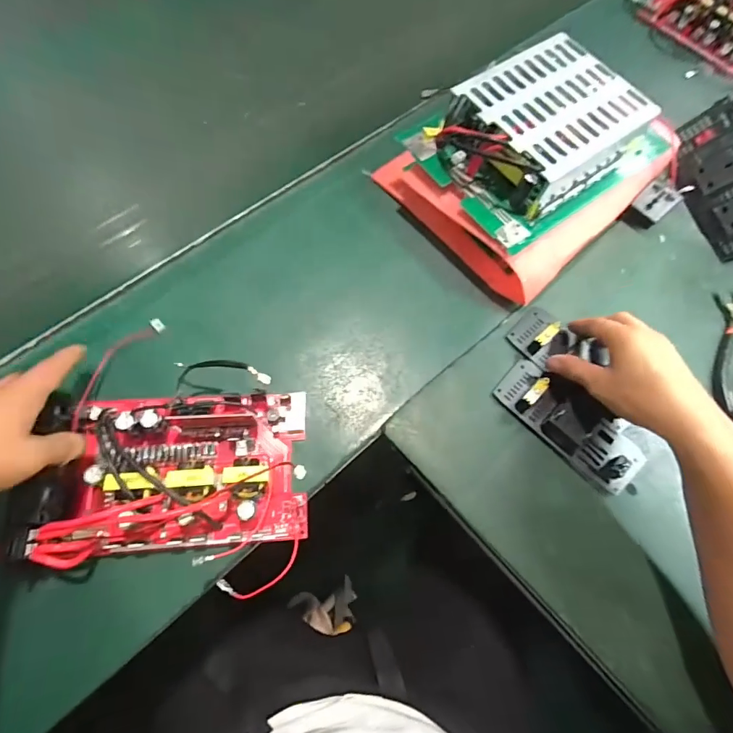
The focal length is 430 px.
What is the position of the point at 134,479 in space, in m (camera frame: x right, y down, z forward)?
(-0.184, 0.089, 0.342)

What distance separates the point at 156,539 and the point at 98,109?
71.9 cm

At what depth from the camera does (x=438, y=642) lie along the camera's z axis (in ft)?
1.522

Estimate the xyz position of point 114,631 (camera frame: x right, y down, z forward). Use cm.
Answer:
(-19.8, 20.9, 33.9)

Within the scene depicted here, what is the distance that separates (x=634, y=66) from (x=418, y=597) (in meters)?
0.793

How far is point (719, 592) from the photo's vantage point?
31.7 cm

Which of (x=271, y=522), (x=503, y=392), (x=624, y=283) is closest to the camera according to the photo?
(x=271, y=522)

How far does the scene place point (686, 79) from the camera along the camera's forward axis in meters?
0.620

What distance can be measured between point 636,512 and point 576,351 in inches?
6.14

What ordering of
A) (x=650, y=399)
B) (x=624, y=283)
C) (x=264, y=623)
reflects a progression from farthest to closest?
(x=264, y=623), (x=624, y=283), (x=650, y=399)

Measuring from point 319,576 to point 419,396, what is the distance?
2.363 feet

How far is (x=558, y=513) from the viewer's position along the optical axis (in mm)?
383

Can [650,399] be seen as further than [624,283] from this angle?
No

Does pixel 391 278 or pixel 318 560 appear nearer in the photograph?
pixel 391 278

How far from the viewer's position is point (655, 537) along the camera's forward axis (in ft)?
1.243

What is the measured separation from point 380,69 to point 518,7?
0.834 feet

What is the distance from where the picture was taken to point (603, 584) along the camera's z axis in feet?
1.190

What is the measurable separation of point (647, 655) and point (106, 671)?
424 mm

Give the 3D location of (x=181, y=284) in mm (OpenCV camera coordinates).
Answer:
(-190, -84, 444)

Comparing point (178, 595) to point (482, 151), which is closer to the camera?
point (178, 595)

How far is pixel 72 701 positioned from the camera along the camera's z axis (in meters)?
0.323

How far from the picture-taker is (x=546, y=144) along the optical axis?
402 millimetres

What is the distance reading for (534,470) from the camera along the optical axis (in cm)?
39.6
